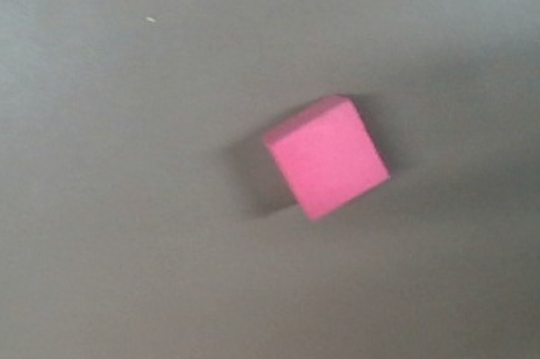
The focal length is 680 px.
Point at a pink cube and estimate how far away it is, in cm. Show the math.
Position in the image: (323, 150)
Endpoints: (286, 177), (366, 132)
Size in the image = sqrt((366 - 286)**2 + (177 - 132)**2) = 92 px
True size ~ 6.0 cm
Depth = focal length * true size / size in the image = 680 * 6.0 / 92 = 44.3 cm
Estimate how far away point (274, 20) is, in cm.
47.8
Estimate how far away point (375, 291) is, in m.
0.533
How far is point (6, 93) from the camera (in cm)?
49.0
